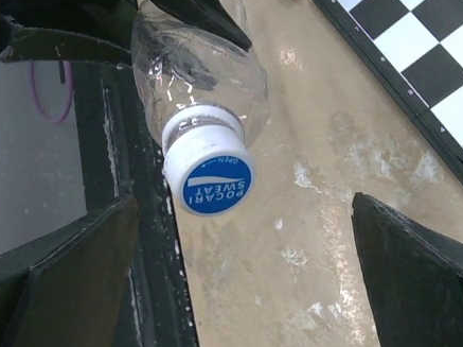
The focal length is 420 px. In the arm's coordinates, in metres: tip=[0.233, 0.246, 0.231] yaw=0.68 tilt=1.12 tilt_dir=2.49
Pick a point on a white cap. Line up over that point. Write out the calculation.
White cap: pixel (209, 163)
Where the gripper would land: (242, 204)
Offset right in the image ≈ -0.002 m
Offset up in the image ≈ 0.012 m
Image right, in the arm's axes = (cos(yaw), sin(yaw)) = (cos(0.68), sin(0.68)) = (0.778, 0.629)
Image up, in the arm's axes = (-sin(yaw), cos(yaw)) = (-0.629, 0.778)
Move = offset right * image right + offset up * image up = -0.002 * (0.778, 0.629) + 0.012 * (-0.629, 0.778) = (-0.009, 0.008) m
Target = tip + move = (0.233, 0.246) + (-0.009, 0.008) = (0.224, 0.254) m
Distance to move = sqrt((-0.009)^2 + 0.008^2) = 0.012 m
Lined up already (within 0.02 m)? 0.012 < 0.02, so yes
